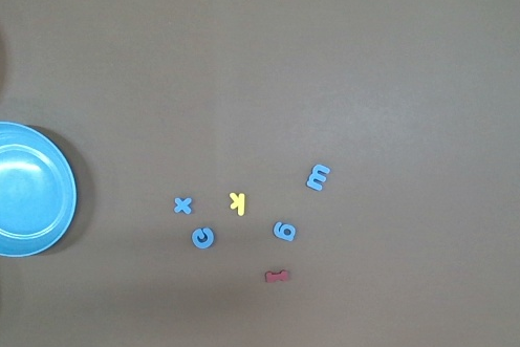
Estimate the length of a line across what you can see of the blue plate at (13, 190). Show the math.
True size: about 19.7 cm
Edges: (12, 123), (12, 256)
Size in pixels = 256 - 123 = 133 px
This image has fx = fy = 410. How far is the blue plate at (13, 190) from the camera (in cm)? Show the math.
Depth = focal length * true size / size in pixels = 410 * 19.7 / 133 = 60.7 cm
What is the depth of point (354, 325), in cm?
65.3
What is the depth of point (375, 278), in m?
0.641
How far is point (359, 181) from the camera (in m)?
0.615
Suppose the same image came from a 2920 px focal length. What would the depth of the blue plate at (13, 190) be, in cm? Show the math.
Depth = focal length * true size / size in pixels = 2920 * 19.7 / 133 = 432.5 cm
